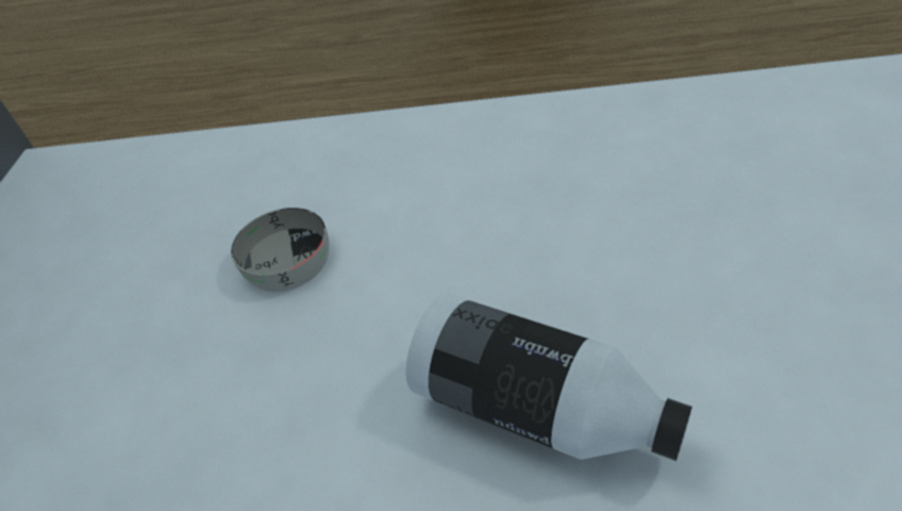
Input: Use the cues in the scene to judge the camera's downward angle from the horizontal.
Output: 45 degrees
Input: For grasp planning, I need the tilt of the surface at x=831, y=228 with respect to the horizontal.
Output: 0 degrees
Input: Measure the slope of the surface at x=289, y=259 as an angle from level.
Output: 0 degrees
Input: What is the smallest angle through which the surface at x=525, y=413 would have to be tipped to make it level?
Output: 66 degrees
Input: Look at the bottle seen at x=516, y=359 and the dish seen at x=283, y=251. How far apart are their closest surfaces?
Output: 12.8 cm
